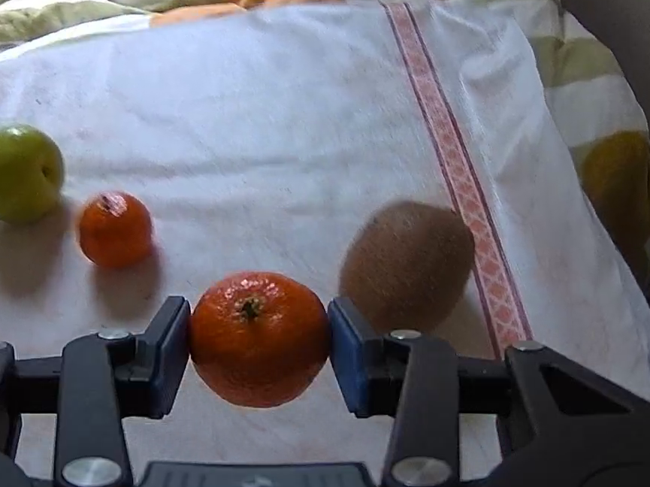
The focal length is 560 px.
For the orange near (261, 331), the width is 1.2 in.
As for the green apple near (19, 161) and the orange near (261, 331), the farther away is the green apple.
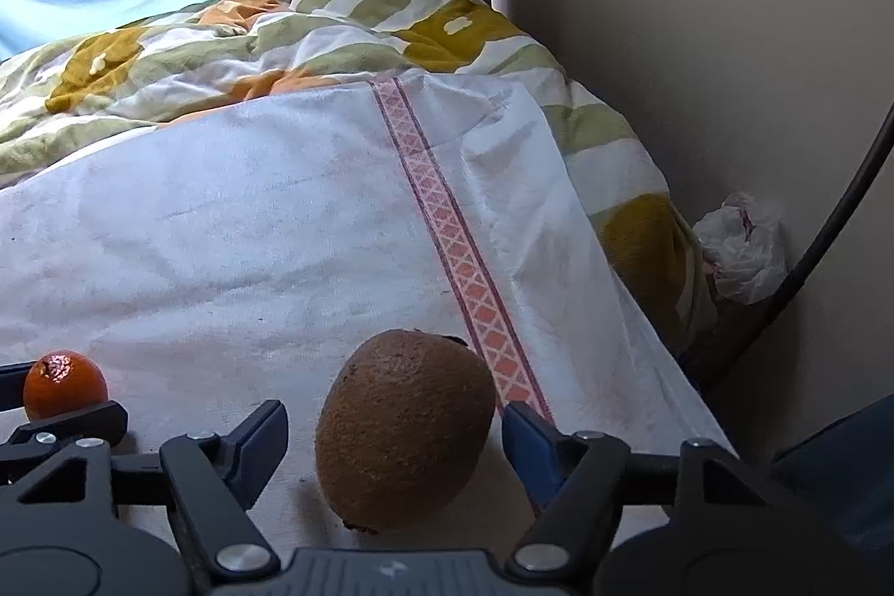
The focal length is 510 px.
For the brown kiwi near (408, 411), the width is 1.8 in.
